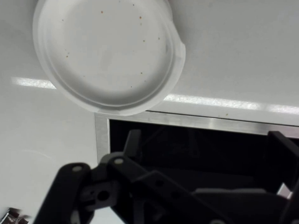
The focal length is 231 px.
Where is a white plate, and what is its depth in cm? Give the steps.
Location: (104, 40)
Endpoints: (37, 57), (185, 57)
Size in pixels = 185 - 37 = 148 px
Real size ≈ 15.9 cm
Distance from the camera = focal length * real size / size in pixels = 231 * 15.9 / 148 = 24.8 cm
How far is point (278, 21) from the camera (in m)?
0.221
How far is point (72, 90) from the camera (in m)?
0.273
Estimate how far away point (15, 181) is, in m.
0.367
